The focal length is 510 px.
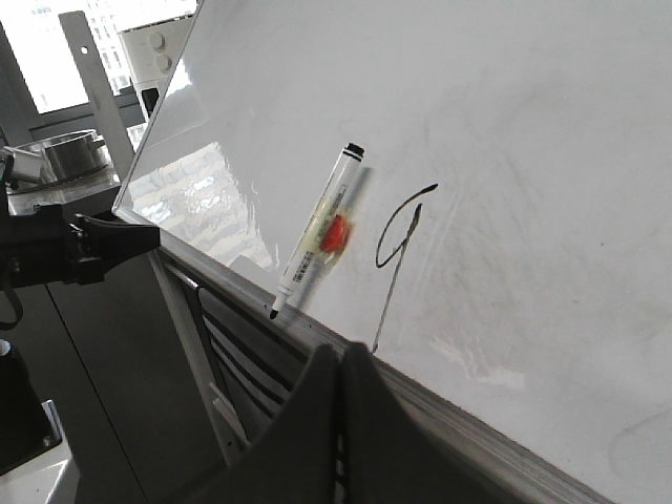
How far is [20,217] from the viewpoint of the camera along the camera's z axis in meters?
0.430

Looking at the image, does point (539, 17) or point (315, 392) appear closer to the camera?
point (315, 392)

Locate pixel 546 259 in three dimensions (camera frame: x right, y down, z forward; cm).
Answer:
(9.9, 0.9, 24.7)

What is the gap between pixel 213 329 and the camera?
60.0cm

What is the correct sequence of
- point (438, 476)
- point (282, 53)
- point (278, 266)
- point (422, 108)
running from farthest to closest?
point (282, 53) → point (278, 266) → point (422, 108) → point (438, 476)

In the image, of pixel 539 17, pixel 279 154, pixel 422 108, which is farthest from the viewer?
pixel 279 154

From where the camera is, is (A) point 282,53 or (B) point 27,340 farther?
(B) point 27,340

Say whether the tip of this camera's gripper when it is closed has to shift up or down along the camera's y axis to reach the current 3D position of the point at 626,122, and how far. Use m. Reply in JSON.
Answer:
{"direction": "up", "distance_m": 0.087}

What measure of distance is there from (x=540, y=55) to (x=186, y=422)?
49.72 inches

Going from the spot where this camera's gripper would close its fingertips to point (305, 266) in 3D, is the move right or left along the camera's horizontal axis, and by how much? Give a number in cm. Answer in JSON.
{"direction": "left", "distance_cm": 2.6}

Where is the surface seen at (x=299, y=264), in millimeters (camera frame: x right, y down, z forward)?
(-29, 16, 363)

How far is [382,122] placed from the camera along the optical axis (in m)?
0.379

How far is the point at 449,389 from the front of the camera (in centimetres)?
26.3

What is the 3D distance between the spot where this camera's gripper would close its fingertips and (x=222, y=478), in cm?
5.3

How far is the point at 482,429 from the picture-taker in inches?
9.50

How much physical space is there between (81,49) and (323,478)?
0.870 m

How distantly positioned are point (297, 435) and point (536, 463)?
18.0 cm

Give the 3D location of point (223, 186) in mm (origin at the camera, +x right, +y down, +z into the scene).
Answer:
(-129, -60, 568)

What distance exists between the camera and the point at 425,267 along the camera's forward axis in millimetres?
302

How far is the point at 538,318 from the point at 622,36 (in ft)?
0.478

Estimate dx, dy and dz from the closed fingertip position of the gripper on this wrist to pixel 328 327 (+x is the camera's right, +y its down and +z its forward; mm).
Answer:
(-9, 27, 234)

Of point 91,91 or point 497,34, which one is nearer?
point 497,34

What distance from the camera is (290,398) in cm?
8.8

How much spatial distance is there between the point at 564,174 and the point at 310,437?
0.221 meters

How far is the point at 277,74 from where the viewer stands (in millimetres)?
544

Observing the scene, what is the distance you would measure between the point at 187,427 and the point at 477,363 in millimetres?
1217

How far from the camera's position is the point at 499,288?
26.1cm
